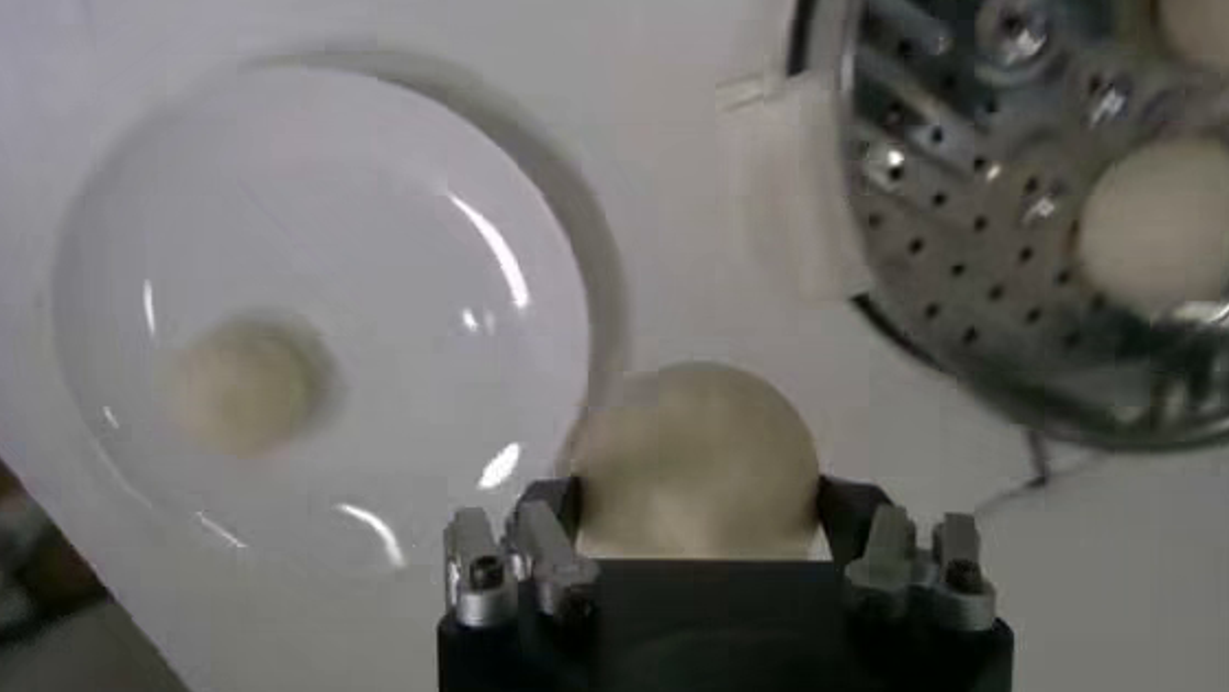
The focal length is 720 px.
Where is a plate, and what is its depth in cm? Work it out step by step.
Position in the image: (303, 198)
Edge pixels: (104, 451), (535, 188)
Apparent span = √((535 − 104)² + (451 − 188)²) = 505 px
Physical span ≈ 33.1 cm
Distance from the camera = focal length × physical span ÷ apparent span = 720 × 33.1 ÷ 505 = 47.2 cm
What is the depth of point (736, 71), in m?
0.446
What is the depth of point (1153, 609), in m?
0.611
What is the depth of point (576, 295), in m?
0.458
